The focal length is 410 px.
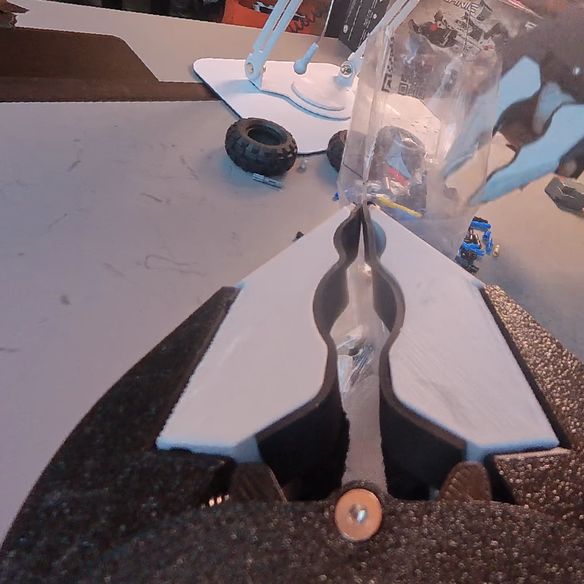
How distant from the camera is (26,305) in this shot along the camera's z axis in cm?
22.2

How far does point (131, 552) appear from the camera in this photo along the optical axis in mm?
56

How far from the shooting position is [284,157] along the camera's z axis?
321mm

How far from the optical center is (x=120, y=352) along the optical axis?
0.216m

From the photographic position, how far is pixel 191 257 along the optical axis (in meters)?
0.263

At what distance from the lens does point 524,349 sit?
75 mm

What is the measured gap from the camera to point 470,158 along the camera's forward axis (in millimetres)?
150
